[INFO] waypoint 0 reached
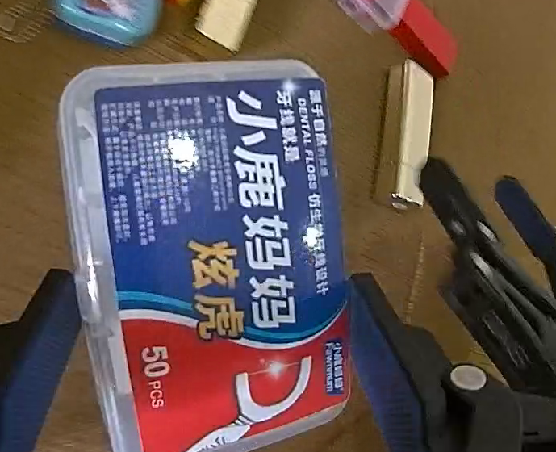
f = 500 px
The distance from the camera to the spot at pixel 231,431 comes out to 10.9 cm.
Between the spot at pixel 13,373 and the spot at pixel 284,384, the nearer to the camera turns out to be the spot at pixel 13,373.
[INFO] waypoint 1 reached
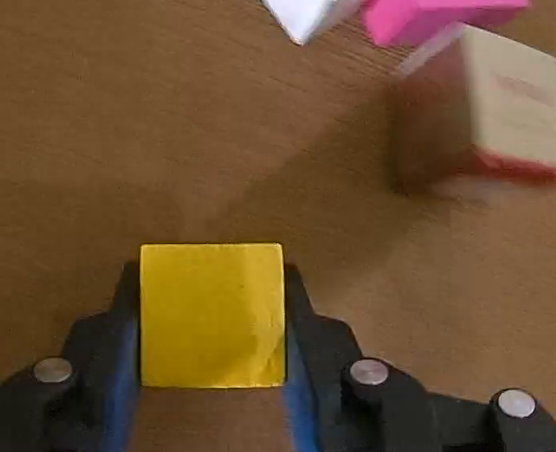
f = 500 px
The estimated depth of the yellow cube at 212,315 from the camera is 10.4 cm.
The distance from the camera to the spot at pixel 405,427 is 7.1 cm.
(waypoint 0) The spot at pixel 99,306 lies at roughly 9.4 cm from the camera.
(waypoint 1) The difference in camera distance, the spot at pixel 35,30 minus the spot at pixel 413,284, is -3.8 cm.
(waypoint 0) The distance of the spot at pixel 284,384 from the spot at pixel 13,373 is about 6.2 cm.
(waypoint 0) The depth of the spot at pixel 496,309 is 16.0 cm.
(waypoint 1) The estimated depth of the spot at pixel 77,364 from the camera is 8.2 cm.
